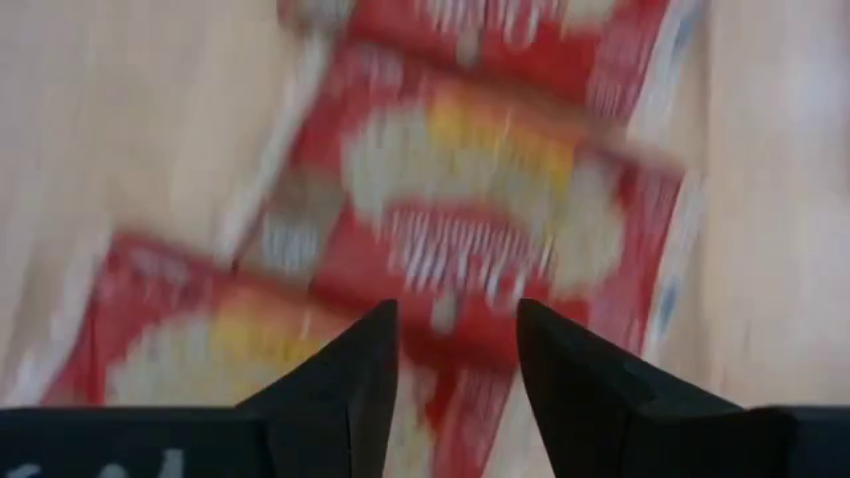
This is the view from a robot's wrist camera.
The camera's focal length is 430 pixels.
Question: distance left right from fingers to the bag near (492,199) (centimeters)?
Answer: Probably 1.6 cm right.

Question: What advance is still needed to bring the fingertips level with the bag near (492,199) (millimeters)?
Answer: Around 67 mm forward.

